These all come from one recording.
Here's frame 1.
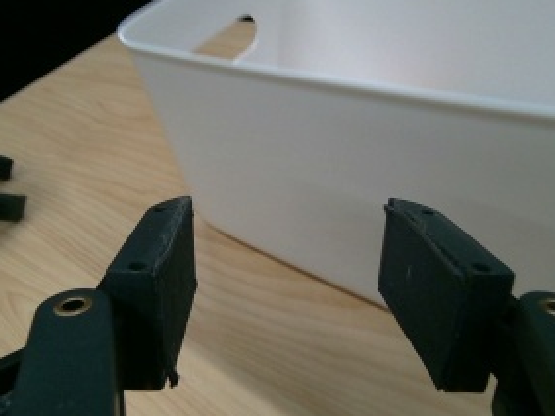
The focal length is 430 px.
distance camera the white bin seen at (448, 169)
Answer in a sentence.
The white bin seen at (448, 169) sits about 5.8 inches away.
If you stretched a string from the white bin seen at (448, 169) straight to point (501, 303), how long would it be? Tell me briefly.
About 3.2 inches apart.
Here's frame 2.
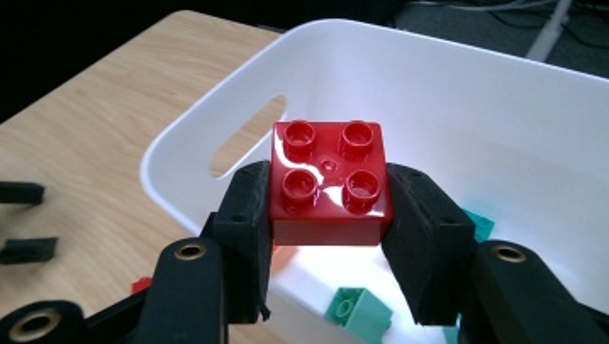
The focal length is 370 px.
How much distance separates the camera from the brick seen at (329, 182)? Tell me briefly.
4.0 inches.
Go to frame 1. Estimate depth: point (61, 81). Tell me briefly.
About 22.4 inches from the camera.
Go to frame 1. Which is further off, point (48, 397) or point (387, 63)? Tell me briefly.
Point (387, 63), I'd say.
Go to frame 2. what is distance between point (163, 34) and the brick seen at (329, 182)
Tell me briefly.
Somewhere around 22.8 inches.
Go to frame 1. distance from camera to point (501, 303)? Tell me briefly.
About 3.0 inches.
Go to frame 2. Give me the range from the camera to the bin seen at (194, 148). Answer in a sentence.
I'd say 8.7 inches.
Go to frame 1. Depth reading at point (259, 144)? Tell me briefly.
Close to 7.9 inches.
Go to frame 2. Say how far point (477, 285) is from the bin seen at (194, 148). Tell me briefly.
approx 7.3 inches
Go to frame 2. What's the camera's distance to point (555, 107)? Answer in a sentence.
That's 8.4 inches.
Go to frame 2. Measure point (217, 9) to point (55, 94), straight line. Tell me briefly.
roughly 33.8 inches
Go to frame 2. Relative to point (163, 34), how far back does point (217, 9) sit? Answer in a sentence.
Point (217, 9) sits 26.0 inches further back.
